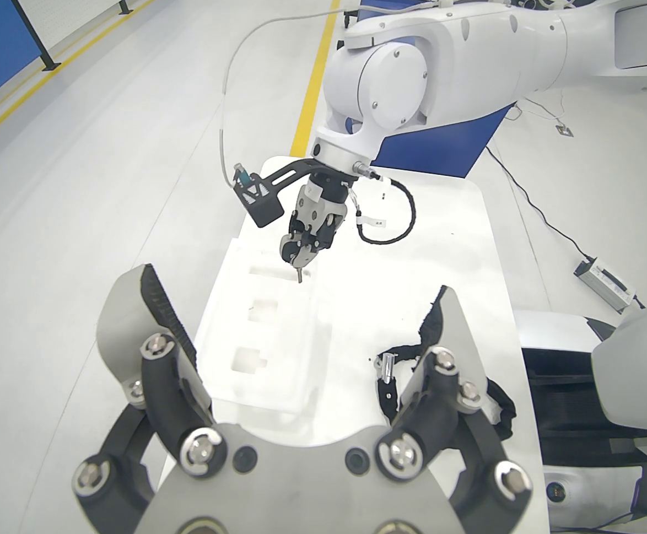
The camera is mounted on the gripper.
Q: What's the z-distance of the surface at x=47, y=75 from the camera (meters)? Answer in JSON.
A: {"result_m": 2.053}
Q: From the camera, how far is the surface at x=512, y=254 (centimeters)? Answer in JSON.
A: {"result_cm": 143.3}
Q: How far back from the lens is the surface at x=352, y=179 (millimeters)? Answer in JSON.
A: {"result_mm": 325}
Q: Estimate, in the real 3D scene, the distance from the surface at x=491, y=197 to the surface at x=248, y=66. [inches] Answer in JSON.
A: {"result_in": 86.2}
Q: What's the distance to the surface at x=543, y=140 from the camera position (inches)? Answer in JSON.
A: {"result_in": 78.7}
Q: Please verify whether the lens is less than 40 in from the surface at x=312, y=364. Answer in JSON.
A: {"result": true}
